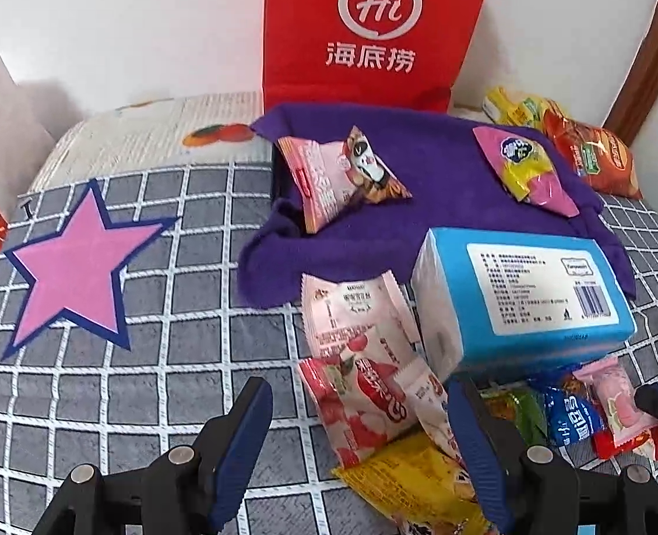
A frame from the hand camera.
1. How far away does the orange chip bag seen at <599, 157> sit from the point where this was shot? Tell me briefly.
37cm from the camera.
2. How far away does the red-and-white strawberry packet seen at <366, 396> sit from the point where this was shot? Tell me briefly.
19cm from the camera.
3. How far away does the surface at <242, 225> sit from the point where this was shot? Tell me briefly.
28cm from the camera.
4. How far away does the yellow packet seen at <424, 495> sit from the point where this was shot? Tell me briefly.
13cm from the camera.
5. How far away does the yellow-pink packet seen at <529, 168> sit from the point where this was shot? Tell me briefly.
33cm from the camera.
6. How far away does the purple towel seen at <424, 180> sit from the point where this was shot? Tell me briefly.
34cm from the camera.
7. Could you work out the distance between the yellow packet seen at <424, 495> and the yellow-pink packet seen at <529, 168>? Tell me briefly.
Around 33cm, point to point.
